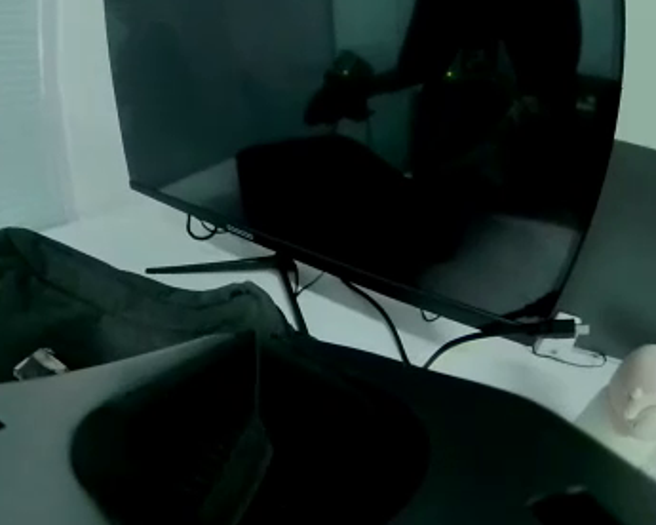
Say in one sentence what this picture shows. A dark monitor with a reflective screen stands on a white surface, with cables around it and dark objects in front.
Determine whether the spot at (16, 286) or the spot at pixel (69, 35) is closer to the camera. the spot at (16, 286)
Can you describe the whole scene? A large black monitor that looks switched off stands on a white surface, with dark silhouettes reflected in its screen and black cables running below it. Dark fabric lies at the left, and a large dark shape fills the bottom of the view. A pale, rounded object is partly visible at the right edge, and the whole image has a dim greenish tint.
What depth would a depth sensor at the camera report for the spot at pixel (362, 312)? 15.5 in, roughly.
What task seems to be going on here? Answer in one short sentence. It isn't clear, but the camera is being held over a desk area with a monitor and a dark fabric item.
